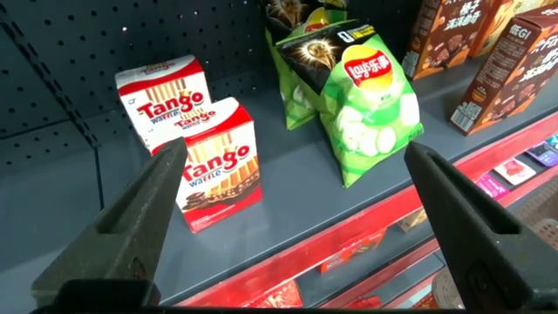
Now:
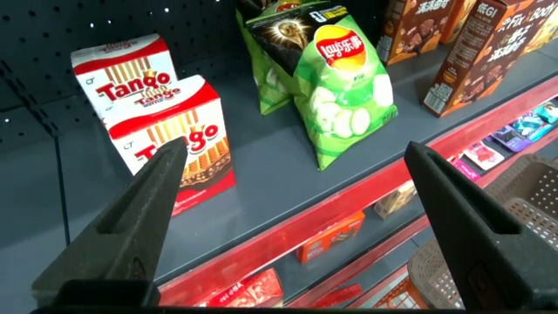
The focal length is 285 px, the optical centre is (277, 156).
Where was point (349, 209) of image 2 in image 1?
[373, 227]
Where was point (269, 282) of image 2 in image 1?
[290, 292]
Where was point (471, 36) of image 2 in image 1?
[502, 56]
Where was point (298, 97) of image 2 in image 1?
[324, 114]
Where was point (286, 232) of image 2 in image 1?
[309, 247]
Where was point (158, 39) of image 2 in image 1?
[193, 61]
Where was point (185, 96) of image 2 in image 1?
[220, 119]
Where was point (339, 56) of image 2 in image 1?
[366, 76]
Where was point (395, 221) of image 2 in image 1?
[417, 235]
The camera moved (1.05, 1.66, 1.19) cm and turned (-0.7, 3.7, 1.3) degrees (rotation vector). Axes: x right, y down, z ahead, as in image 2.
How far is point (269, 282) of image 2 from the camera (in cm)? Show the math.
Match in image 1: (290, 292)
Lens distortion: small
Corrected for the turn = (290, 292) rotated by (0.7, -3.7, -1.3) degrees = (275, 287)
Shift in x = 275 - 269 = 6 px, too small to triangulate
Depth ≈ 56.2 cm
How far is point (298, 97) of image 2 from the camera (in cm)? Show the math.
Match in image 1: (324, 114)
Lens distortion: small
Corrected for the turn = (324, 114) rotated by (0.7, -3.7, -1.3) degrees = (304, 110)
Shift in y = 110 - 97 = 13 px
Pixels from centre = 110 - 156 = -46 px
Depth = (focal length × move down - pixels from centre × move ahead) / shift = (285 × 1.66 - (-46) × 1.19) / 13 = (473.1 - (-54.74)) / 13 = 527.84 / 13 = 40.6 cm
